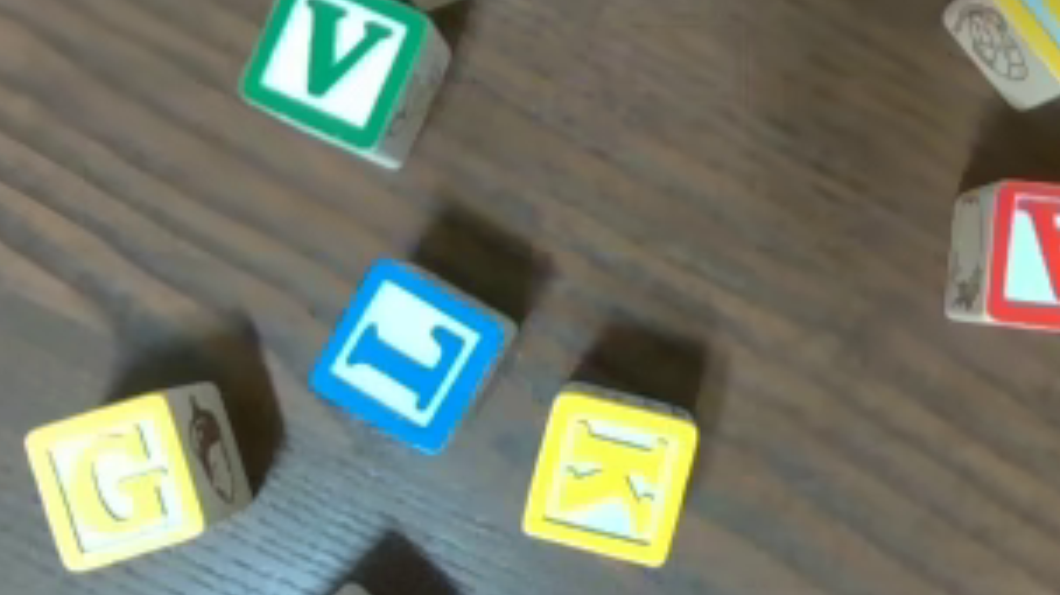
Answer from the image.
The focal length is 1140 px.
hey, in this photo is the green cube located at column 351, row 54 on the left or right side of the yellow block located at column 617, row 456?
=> left
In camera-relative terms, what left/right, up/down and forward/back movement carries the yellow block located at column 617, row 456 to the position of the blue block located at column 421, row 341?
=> left: 0.039 meters, then up: 0.023 meters, then back: 0.001 meters
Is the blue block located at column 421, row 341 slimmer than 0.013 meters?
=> no
